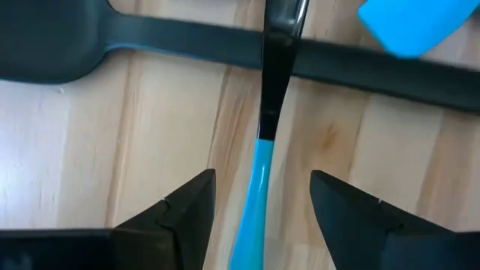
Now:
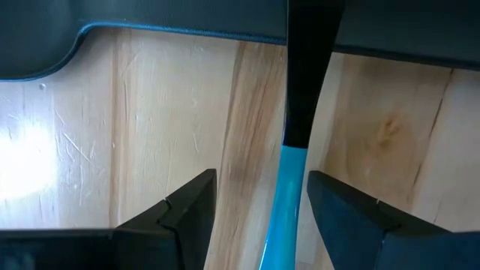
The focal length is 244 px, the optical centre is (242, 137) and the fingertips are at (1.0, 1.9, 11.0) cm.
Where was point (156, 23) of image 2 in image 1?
[167, 48]
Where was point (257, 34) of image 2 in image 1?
[241, 63]
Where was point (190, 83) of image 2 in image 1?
[187, 94]
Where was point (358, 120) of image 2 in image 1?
[308, 127]
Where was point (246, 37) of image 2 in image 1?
[233, 63]
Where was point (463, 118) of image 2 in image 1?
[376, 127]
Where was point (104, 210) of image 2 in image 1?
[103, 198]
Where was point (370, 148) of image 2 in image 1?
[317, 147]
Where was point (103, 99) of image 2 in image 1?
[114, 103]
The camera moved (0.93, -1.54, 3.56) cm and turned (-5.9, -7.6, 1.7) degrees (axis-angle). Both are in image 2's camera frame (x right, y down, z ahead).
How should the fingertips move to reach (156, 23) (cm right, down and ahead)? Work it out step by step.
In image 1: (167, 48)
Lens distortion: small
Without the rotation = (167, 48) rotated by (5.9, 7.6, -1.7) degrees = (196, 24)
Shift in x = 196 - 156 = 40 px
Pixels from centre = 196 - 242 = -46 px
Depth = (focal length * move right - pixels from centre * move ahead) / shift = (244 * 0.93 - (-46) * 3.56) / 40 = (226.92 - (-163.76)) / 40 = 390.68 / 40 = 9.8 cm
Right of the camera = (x - centre x) * depth / focal length = (156 - 242) * 9.8 / 244 = -3.5 cm
Down from the camera = (y - centre y) * depth / focal length = (23 - 137) * 9.8 / 244 = -4.6 cm
Offset = (right, down, depth) - fingertips = (-3.5, -4.6, 9.8) - (1.0, 1.9, 11.0) = (-4.5, -6.5, -1.2) cm
Between the fingers? no
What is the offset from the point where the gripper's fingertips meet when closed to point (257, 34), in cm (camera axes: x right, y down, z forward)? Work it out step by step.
In image 1: (241, 63)
Lens distortion: small, but the shift is too small to rely on once the turn is undone
Depth ~ 9.0 cm
Right of the camera = (x - centre x) * depth / focal length = (257 - 242) * 9.0 / 244 = 0.6 cm
Down from the camera = (y - centre y) * depth / focal length = (34 - 137) * 9.0 / 244 = -3.8 cm
Offset = (right, down, depth) - fingertips = (0.6, -3.8, 9.0) - (1.0, 1.9, 11.0) = (-0.4, -5.7, -2.0) cm
Between the fingers? no
